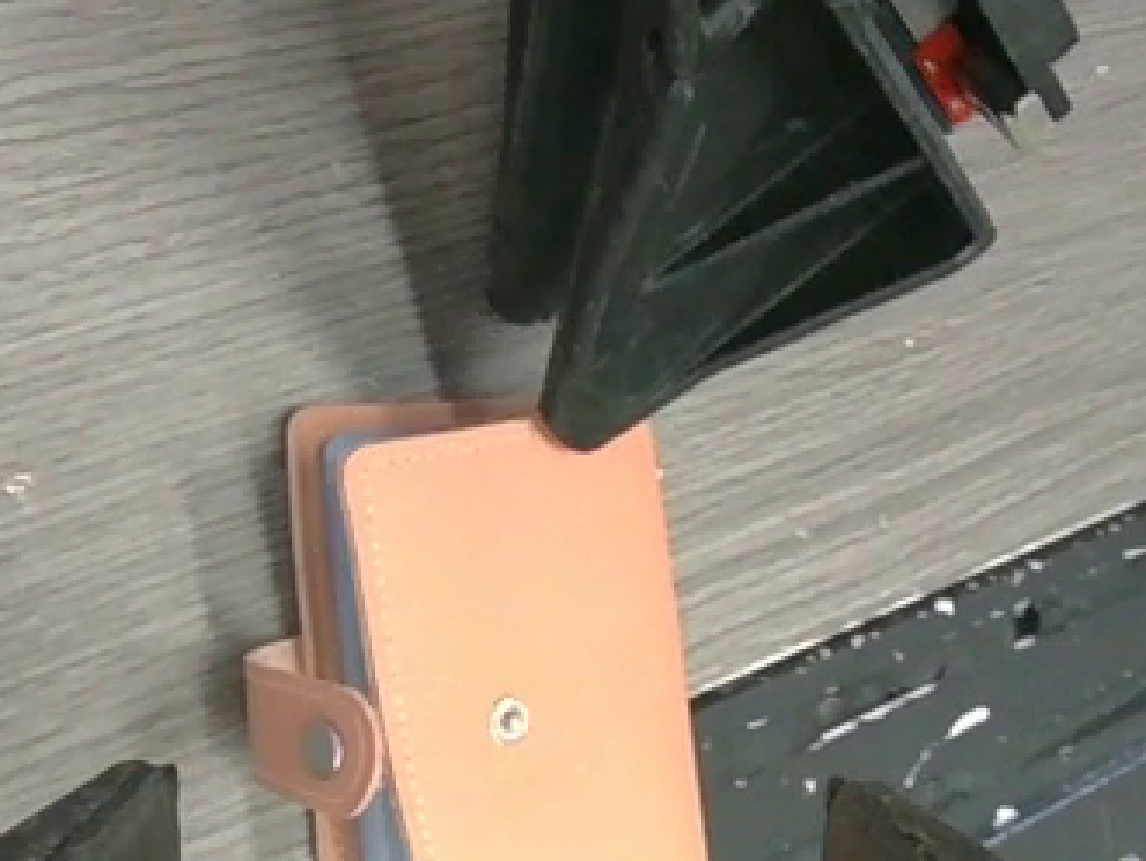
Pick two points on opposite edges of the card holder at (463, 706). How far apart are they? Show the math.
Actual size: about 8.2 cm
Opposite edges: (250, 739), (685, 688)
Size in the image = sqrt((685 - 250)^2 + (739 - 688)^2) = 438 px
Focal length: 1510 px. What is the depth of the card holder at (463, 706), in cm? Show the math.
Depth = focal length * actual size / size in the image = 1510 * 8.2 / 438 = 28.3 cm
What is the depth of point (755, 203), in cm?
23.5
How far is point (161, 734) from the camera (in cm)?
27.1
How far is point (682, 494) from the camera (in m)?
0.319
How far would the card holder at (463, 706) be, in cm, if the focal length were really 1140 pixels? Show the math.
Depth = focal length * actual size / size in the image = 1140 * 8.2 / 438 = 21.3 cm
